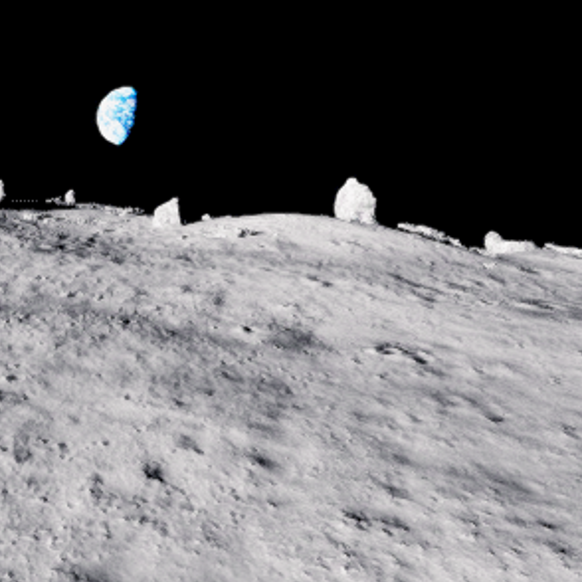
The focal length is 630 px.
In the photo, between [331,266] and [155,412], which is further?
[331,266]

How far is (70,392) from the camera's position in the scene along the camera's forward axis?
1443 cm

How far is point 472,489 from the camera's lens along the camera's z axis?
1041cm

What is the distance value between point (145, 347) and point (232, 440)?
7001 millimetres

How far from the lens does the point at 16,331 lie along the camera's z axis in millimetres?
19487

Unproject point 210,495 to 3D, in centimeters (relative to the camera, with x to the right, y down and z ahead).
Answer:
(-131, 338, 995)

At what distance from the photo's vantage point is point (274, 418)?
13.2 m

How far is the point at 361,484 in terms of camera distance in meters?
10.5

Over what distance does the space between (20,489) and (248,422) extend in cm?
471

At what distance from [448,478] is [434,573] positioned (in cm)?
283

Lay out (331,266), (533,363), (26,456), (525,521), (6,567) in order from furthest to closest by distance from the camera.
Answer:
(331,266) → (533,363) → (26,456) → (525,521) → (6,567)

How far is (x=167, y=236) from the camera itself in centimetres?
4528

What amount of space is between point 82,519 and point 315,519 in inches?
139

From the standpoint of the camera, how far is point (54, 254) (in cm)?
3455

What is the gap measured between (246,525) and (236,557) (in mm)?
812

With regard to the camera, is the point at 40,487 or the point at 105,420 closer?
the point at 40,487

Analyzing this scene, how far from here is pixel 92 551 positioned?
8306 millimetres

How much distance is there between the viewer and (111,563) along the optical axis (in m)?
8.05

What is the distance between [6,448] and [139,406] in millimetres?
3038

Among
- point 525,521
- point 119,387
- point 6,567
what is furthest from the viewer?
point 119,387

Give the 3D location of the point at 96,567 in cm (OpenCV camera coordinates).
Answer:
(-259, 369, 795)

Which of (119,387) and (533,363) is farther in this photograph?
(533,363)

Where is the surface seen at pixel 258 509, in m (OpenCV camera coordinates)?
(-0.52, 3.46, 9.57)
